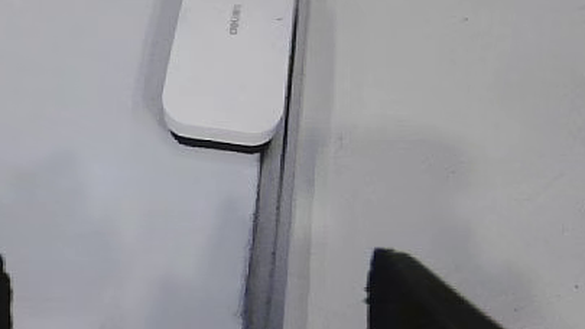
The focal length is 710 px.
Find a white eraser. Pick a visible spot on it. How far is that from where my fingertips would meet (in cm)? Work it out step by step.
Where the fingertips would meet: pixel (187, 299), depth: about 12.1 cm
White eraser: pixel (224, 97), depth: about 35.5 cm
Ahead = object depth - fingertip depth = 35.5 - 12.1 = 23.4 cm
Right of the fingertips: about 1.6 cm
Down from the fingertips: about -5.2 cm
Distance = sqrt(ahead^2 + right^2 + down^2) = sqrt(23.4^2 + 1.6^2 + (-5.2)^2) = 24.0 cm
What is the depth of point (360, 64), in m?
0.41
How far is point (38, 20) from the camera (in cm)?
40.8
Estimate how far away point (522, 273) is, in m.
0.34
